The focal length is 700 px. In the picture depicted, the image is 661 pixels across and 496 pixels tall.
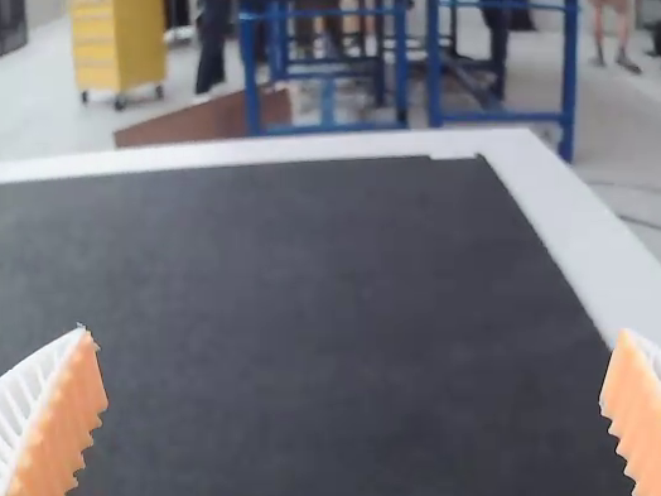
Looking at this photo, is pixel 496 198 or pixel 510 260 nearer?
pixel 510 260

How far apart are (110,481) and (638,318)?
42.3 cm

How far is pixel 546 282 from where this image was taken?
1.905 ft

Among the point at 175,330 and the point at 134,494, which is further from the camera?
the point at 175,330

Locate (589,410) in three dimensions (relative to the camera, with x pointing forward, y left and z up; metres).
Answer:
(0.420, -0.171, -0.108)

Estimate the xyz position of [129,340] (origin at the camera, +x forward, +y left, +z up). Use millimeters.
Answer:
(528, 160, -73)

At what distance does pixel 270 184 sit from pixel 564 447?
0.531 m

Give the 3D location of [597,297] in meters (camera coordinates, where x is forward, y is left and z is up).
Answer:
(0.561, -0.229, -0.043)

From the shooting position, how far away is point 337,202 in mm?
772

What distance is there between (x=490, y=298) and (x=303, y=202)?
0.284 meters

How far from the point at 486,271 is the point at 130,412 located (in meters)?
0.331

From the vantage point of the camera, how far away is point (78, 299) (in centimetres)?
59.1

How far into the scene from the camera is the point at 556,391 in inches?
17.44

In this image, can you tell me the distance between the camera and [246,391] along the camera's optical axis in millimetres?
466

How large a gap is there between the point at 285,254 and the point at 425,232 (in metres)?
0.141

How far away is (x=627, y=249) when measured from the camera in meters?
0.642

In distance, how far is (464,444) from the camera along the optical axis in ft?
1.324

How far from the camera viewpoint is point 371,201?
77.2cm

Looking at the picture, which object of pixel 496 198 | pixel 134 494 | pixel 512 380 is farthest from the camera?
pixel 496 198

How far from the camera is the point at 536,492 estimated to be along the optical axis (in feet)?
1.176

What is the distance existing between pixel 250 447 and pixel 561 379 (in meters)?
0.217

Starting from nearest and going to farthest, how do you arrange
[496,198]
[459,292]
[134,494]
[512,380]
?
[134,494]
[512,380]
[459,292]
[496,198]

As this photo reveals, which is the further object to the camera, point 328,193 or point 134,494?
point 328,193
